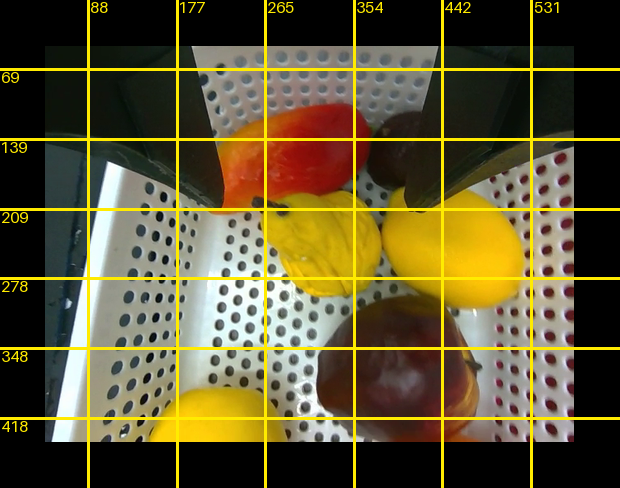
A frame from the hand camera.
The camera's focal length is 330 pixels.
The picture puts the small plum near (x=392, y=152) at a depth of 194 mm.
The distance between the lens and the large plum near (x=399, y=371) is 149 mm.
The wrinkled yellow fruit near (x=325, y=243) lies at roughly 162 mm from the camera.
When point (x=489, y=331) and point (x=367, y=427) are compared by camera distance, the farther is point (x=489, y=331).
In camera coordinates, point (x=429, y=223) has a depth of 170 mm.
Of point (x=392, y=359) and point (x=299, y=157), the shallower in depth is point (x=392, y=359).
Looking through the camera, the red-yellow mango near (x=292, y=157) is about 185 mm away.
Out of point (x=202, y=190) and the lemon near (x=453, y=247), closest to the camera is point (x=202, y=190).
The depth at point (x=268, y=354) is 217 mm.
